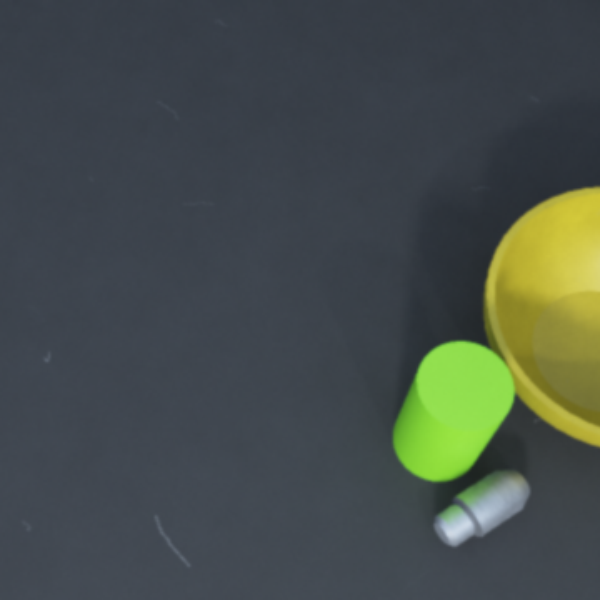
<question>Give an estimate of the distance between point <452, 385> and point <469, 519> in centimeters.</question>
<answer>Roughly 6.6 cm</answer>
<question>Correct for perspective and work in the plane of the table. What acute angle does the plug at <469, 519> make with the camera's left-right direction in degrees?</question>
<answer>Roughly 34°</answer>
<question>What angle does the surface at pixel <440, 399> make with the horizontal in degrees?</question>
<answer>Roughly 0°</answer>
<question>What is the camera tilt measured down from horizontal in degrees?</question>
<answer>Roughly 63°</answer>
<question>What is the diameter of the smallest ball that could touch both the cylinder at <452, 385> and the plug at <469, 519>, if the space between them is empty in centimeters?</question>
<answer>Roughly 0.8 cm</answer>
